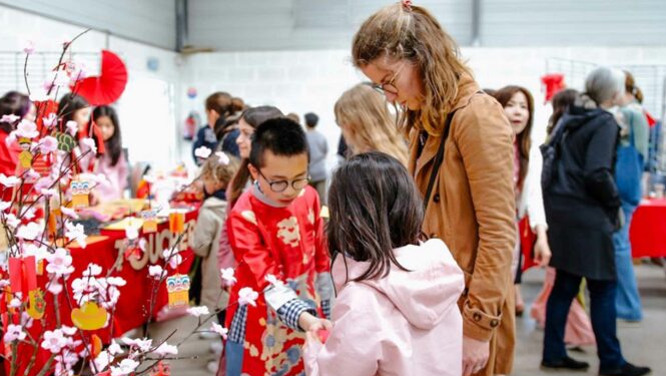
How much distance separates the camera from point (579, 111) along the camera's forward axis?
2.98 meters

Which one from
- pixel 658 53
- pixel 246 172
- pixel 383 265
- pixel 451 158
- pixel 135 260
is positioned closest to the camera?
pixel 383 265

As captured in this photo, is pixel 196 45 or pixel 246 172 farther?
pixel 196 45

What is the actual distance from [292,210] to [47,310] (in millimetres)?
1196

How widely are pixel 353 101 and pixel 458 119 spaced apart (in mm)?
879

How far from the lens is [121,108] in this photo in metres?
6.87

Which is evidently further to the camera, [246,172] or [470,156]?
[246,172]

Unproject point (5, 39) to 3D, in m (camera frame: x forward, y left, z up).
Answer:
(5.00, 2.51, 1.13)

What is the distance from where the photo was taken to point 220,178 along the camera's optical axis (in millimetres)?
3298

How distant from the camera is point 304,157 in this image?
1.77 m

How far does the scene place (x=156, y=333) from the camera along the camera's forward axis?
3.85m

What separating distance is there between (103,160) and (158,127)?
381 centimetres

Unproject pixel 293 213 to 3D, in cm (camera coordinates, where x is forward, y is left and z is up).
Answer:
(186, 11, -7)

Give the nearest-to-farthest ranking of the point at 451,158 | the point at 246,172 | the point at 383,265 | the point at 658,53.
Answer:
the point at 383,265 < the point at 451,158 < the point at 246,172 < the point at 658,53

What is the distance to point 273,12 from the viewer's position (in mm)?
8261

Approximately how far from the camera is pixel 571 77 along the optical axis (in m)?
7.38

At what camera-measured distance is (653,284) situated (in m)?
5.13

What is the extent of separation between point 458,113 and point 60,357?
101 cm

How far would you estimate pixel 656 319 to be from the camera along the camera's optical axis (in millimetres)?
4194

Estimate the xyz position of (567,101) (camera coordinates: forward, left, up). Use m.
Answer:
(3.34, -1.19, 0.44)

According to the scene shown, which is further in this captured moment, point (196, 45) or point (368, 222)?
point (196, 45)

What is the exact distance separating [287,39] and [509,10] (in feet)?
8.88

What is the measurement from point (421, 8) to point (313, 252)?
2.65 feet
